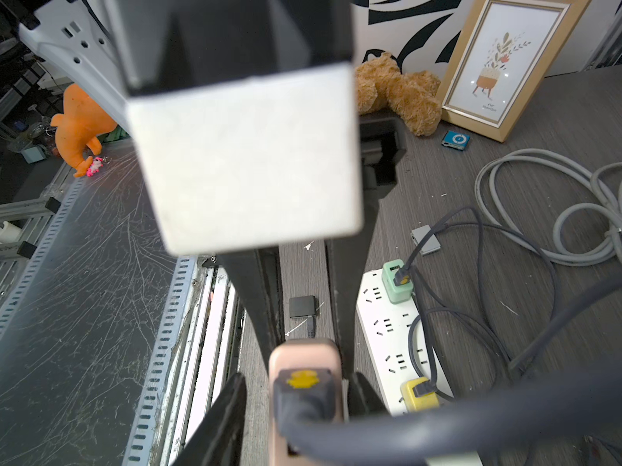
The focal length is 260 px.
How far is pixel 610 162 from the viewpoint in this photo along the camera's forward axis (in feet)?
1.387

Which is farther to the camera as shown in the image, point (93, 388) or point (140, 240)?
point (140, 240)

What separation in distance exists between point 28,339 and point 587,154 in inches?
40.20

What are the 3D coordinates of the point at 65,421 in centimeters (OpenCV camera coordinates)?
(-37.9, 27.2, 38.5)

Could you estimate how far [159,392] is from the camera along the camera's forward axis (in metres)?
0.382

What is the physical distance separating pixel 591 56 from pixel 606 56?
0.073 ft

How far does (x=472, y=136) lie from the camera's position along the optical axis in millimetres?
501

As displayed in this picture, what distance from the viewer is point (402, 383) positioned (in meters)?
0.291

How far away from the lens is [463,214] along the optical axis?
1.412ft

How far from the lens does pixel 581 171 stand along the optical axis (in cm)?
41.5

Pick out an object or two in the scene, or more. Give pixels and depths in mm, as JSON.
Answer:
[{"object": "green cube", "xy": [397, 281], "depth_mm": 312}]

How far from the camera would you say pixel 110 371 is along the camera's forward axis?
16.18 inches

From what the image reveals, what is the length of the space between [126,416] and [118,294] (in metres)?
0.203

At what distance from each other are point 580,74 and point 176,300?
0.852 m

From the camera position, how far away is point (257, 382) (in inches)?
14.41

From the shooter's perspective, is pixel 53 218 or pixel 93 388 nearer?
pixel 93 388

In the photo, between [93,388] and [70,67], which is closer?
[70,67]

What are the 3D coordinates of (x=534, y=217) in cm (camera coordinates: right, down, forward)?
(33.3, -2.1, 40.3)
